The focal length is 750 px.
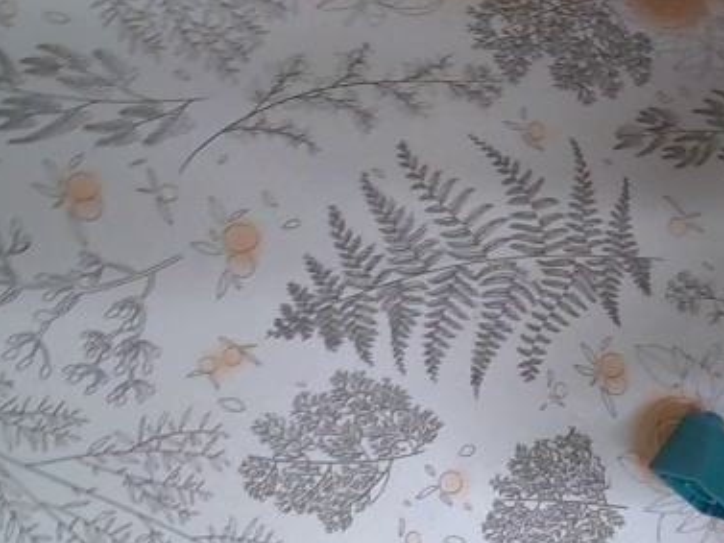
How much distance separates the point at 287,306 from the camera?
27.9cm

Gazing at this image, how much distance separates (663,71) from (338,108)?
0.141m

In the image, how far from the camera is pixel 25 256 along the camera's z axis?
0.265 meters

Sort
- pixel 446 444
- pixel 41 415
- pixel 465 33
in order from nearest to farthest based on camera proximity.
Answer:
pixel 41 415
pixel 446 444
pixel 465 33

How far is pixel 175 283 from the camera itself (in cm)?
27.3

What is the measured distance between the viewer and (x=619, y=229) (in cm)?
30.7

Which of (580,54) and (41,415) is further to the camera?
(580,54)

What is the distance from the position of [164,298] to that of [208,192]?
0.137ft

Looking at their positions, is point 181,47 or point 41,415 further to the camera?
point 181,47

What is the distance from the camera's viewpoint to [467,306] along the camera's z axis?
11.47 inches

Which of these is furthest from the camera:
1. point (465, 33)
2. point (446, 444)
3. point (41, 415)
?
point (465, 33)

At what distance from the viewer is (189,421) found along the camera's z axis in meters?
0.267

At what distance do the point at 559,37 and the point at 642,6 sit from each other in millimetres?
42

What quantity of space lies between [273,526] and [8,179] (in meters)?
0.155

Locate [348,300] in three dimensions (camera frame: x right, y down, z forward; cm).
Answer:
(-0.5, 1.1, 28.3)

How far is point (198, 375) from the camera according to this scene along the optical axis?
270mm

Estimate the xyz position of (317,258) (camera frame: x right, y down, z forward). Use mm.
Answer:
(-16, -5, 283)

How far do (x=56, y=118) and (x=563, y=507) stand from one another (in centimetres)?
24.0

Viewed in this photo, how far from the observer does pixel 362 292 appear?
0.284m

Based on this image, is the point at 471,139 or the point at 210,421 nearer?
the point at 210,421

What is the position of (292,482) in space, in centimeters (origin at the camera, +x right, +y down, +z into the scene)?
(-2.5, 7.8, 27.1)

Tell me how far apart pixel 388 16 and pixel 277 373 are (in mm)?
145

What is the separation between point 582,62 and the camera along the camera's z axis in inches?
12.32
